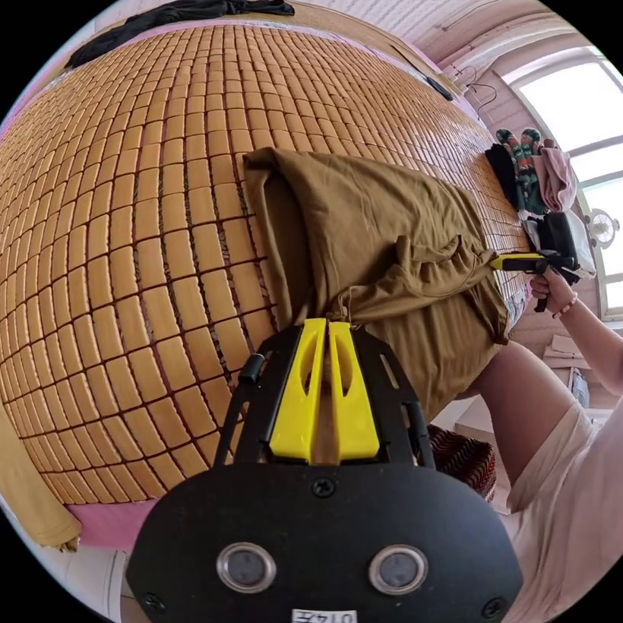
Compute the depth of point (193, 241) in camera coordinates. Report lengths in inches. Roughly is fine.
6 in
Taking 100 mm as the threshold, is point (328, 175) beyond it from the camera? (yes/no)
yes
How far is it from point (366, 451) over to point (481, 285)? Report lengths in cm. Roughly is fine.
39 cm
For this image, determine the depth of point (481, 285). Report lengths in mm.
309 mm
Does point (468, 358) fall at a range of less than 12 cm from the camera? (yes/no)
no
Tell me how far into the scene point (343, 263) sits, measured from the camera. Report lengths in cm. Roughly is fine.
20 cm
